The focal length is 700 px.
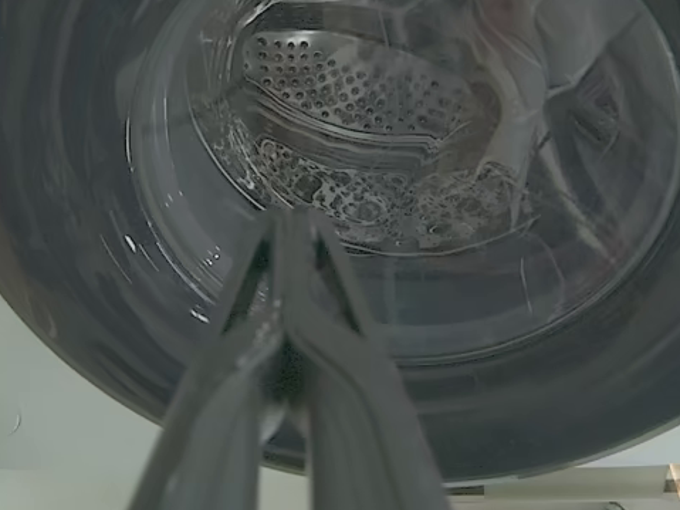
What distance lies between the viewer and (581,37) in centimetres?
36.3

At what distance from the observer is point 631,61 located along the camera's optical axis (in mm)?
363

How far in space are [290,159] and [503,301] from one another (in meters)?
0.171

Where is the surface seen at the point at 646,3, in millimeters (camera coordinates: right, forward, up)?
(147, 335, 120)

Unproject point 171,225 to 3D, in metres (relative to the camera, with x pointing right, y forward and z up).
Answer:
(-0.104, 0.425, 0.018)

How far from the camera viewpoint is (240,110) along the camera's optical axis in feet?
1.322

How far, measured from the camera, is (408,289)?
0.486 metres

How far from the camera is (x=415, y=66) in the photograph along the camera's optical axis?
392 mm

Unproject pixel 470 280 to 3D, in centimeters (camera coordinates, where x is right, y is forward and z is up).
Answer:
(8.7, 47.6, -1.7)

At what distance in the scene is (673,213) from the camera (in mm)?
402

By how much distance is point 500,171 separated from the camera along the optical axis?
1.407ft

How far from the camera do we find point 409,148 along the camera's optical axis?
42.8 centimetres

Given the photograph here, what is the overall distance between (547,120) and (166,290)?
0.829 ft

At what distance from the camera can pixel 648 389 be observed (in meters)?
0.453

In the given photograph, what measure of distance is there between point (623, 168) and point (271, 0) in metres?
0.219
